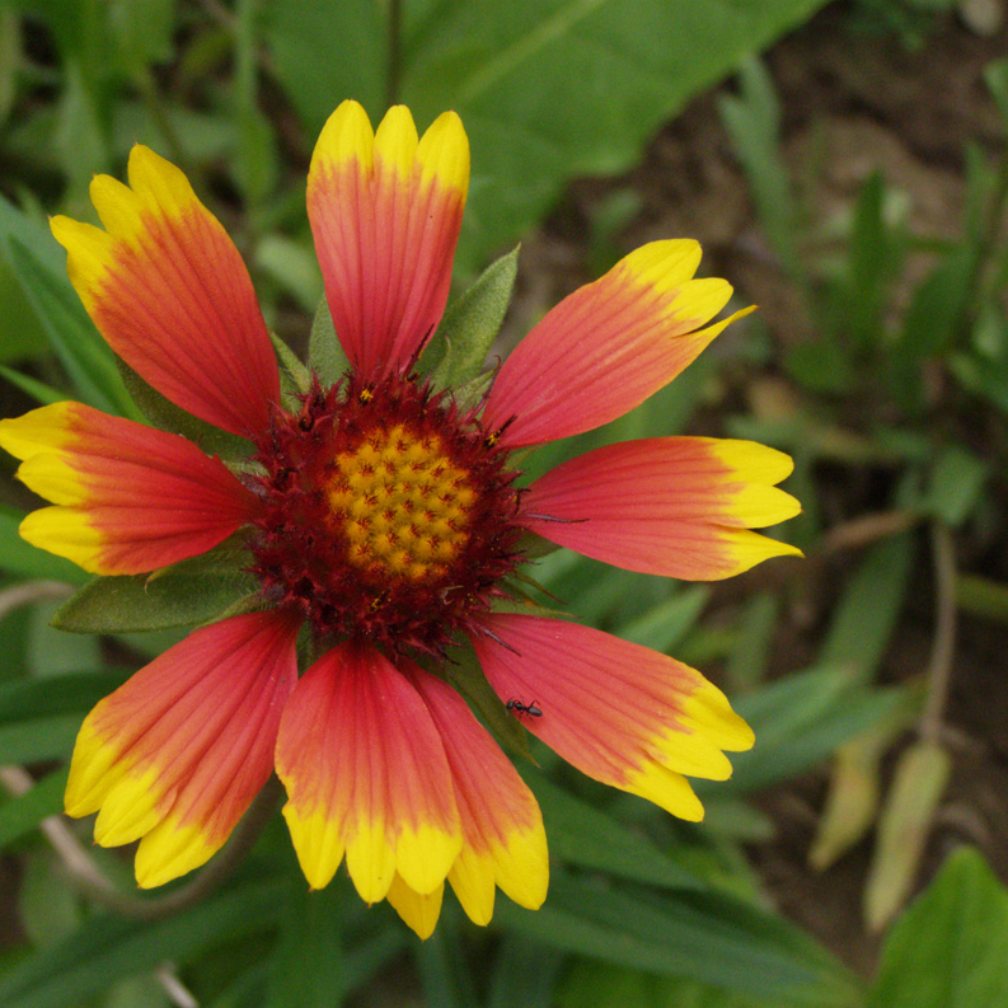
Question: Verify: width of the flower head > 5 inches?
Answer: No.

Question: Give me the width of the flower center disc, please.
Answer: My estimate is 0.9 inches.

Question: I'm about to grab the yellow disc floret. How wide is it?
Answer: It's about 0.4 inches across.

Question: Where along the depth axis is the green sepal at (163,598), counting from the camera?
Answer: Approximately 4.8 inches.

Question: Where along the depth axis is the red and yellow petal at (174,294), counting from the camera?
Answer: Approximately 4.9 inches.

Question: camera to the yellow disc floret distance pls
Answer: The depth is 5.1 inches.

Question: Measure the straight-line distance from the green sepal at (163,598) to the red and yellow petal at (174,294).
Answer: About 0.9 inches apart.

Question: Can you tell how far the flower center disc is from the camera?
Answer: Maybe 5.1 inches.

